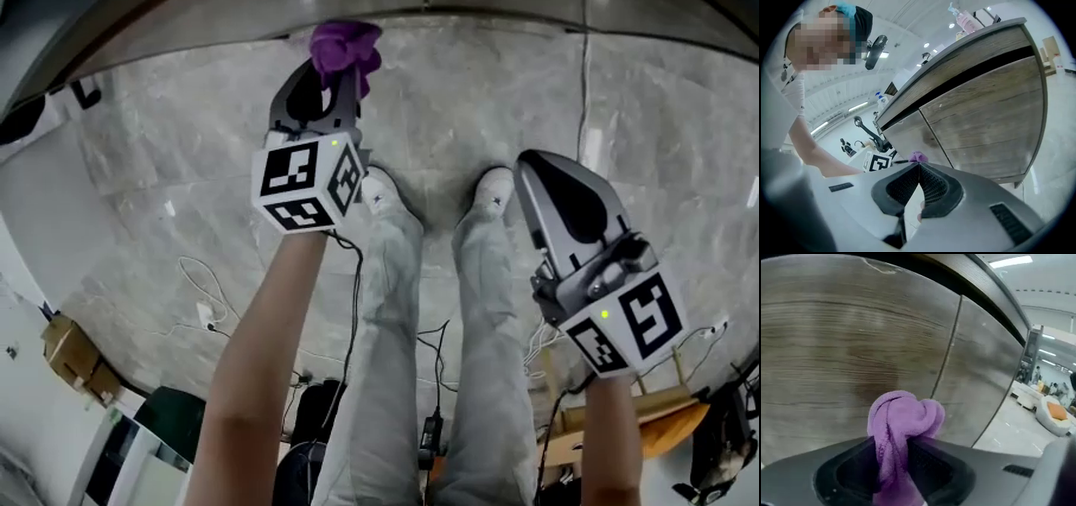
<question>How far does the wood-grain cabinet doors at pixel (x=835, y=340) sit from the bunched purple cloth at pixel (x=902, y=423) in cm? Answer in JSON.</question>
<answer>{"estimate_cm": 11}</answer>
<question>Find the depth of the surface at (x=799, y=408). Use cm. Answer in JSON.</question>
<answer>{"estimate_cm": 10}</answer>
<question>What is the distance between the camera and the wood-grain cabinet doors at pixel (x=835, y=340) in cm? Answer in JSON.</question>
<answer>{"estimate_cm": 10}</answer>
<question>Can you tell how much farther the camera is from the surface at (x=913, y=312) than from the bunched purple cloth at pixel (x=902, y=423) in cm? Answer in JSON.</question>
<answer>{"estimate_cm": 5}</answer>
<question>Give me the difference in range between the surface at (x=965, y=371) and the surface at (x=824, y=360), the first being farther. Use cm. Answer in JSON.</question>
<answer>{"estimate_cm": 13}</answer>
